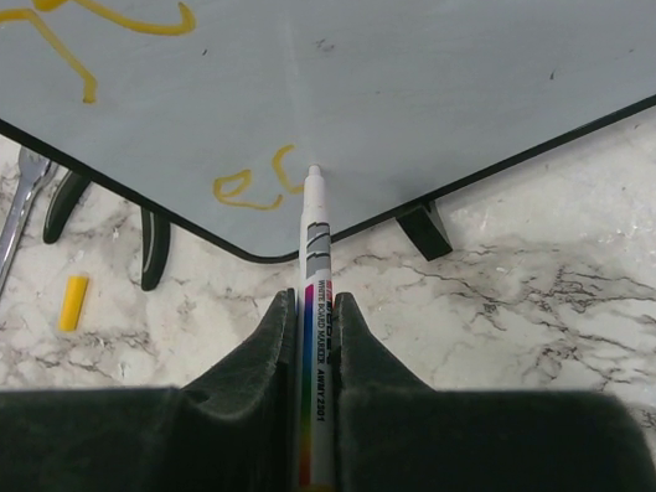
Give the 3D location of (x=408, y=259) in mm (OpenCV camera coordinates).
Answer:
(40, 7, 240)

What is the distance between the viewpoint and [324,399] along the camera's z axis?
0.341 ft

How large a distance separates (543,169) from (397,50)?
101 mm

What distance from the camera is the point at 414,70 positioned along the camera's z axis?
15.7 centimetres

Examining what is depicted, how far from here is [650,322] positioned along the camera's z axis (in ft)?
0.618

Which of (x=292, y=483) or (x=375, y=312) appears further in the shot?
(x=375, y=312)

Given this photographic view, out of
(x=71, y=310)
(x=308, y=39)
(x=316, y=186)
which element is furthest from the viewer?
(x=71, y=310)

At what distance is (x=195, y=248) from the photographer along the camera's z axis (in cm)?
30.9

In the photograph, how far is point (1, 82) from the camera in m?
0.143

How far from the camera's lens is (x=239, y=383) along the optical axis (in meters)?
0.083

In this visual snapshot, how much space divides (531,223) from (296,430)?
157 millimetres

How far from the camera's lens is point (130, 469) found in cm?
3.5

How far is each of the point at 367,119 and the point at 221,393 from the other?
12.3cm

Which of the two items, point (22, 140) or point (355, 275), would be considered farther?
point (355, 275)

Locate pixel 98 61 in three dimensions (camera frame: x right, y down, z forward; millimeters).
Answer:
(-67, -54, 142)

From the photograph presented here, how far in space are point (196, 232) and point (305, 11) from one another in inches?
4.55

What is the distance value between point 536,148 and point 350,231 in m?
0.091

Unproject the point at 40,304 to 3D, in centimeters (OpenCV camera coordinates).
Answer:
(-22.4, 4.5, 38.3)

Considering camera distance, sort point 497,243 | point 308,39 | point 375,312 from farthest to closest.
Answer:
1. point 375,312
2. point 497,243
3. point 308,39

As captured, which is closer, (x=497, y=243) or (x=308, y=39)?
(x=308, y=39)

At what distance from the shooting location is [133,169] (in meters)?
0.180

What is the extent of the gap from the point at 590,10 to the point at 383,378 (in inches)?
5.23

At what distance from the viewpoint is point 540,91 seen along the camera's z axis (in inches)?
6.68
